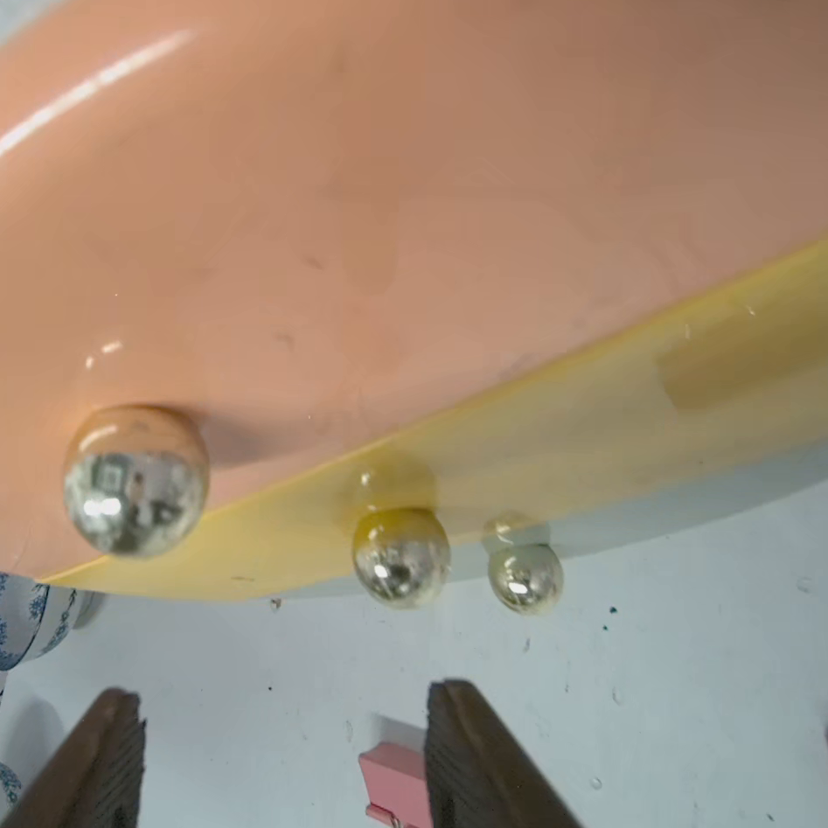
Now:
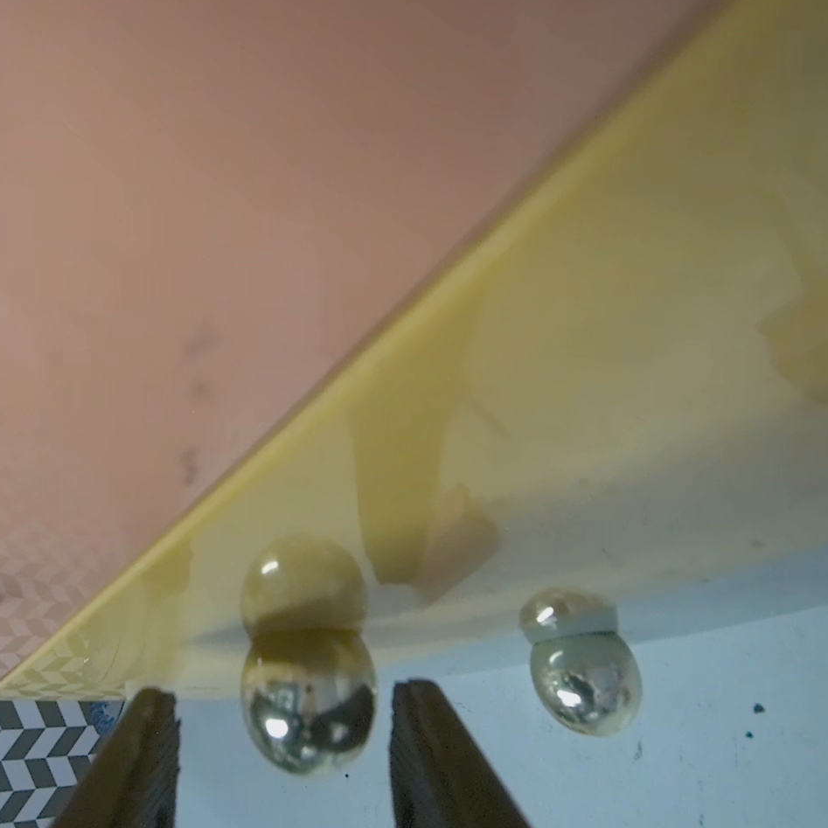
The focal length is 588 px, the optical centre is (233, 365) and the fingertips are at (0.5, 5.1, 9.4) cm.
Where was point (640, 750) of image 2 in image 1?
[528, 644]
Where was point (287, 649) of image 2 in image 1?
[393, 523]
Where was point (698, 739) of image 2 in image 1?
[570, 632]
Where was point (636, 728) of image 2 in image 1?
[545, 617]
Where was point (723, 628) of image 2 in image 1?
[610, 549]
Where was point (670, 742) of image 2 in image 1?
[552, 635]
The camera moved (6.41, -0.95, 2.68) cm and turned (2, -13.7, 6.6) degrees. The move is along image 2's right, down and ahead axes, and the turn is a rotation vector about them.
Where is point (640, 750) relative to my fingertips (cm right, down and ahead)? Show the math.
Match in image 1: (528, 644)
Lens distortion: small
Corrected for the turn = (528, 644) rotated by (-2, 13.7, -6.6) degrees = (781, 671)
Disparity in x = 781 - 640 = 141 px
Pixels from centre = 781 - 233 = 548 px
Depth = (focal length * move right - pixels from centre * move ahead) / disparity = (588 * 6.41 - 548 * 2.68) / 141 = (3769.08 - 1468.64) / 141 = 2300.44 / 141 = 16.3 cm
Right of the camera ~ 11.3 cm
Down from the camera ~ 10.0 cm
From the fingertips = (right, down, depth) - fingertips = (11.3, 10.0, 16.3) - (0.5, 5.1, 9.4) = (10.8, 4.9, 6.9) cm
Between the fingers? no
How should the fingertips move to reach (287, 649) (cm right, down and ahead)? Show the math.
Match in image 1: (393, 523)
Lens distortion: small
Corrected for the turn = (393, 523) rotated by (-2, 13.7, -6.6) degrees = (582, 533)
Disparity in x = 582 - 287 = 295 px
Pixels from centre = 582 - 233 = 349 px
Depth = (focal length * move right - pixels from centre * move ahead) / disparity = (588 * 6.41 - 349 * 2.68) / 295 = (3769.08 - 935.32) / 295 = 2833.76 / 295 = 9.6 cm
Right of the camera ~ 0.9 cm
Down from the camera ~ 4.3 cm
From the fingertips = (right, down, depth) - fingertips = (0.9, 4.3, 9.6) - (0.5, 5.1, 9.4) = (0.4, -0.8, 0.2) cm
Between the fingers? maybe
